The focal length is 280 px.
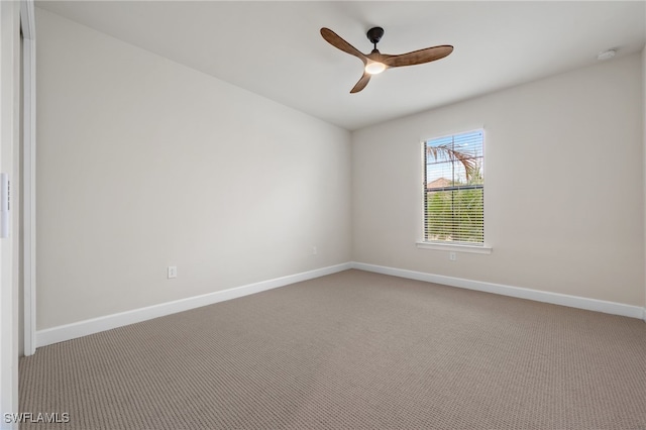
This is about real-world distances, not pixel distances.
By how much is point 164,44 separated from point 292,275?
3239 mm

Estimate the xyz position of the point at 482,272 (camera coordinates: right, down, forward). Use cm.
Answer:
(220, 78, 391)

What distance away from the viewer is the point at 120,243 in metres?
2.71

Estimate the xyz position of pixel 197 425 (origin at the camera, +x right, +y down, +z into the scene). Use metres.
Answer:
(-0.64, 1.07, 1.45)

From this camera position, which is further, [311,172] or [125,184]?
[311,172]

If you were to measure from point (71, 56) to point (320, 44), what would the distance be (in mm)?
2182

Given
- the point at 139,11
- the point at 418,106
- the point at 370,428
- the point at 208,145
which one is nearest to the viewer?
the point at 370,428

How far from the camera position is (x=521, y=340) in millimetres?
2383

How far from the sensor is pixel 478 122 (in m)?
3.94

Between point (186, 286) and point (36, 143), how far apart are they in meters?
1.80

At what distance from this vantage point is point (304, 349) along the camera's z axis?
7.38 feet

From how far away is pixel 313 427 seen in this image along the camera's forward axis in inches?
56.4

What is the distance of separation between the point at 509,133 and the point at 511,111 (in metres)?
0.28

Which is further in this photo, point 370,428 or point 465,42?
point 465,42

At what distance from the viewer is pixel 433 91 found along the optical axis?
3.72m

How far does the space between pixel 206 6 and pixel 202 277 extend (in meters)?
2.65

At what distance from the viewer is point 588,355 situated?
212cm

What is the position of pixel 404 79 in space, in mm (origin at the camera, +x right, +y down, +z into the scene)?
(966, -1614, 3385)

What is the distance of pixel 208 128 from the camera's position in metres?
3.38

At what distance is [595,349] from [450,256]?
2060mm

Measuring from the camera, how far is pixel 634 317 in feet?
9.50

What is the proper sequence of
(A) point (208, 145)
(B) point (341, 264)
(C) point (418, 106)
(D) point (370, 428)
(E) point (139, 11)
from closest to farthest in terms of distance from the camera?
(D) point (370, 428) < (E) point (139, 11) < (A) point (208, 145) < (C) point (418, 106) < (B) point (341, 264)
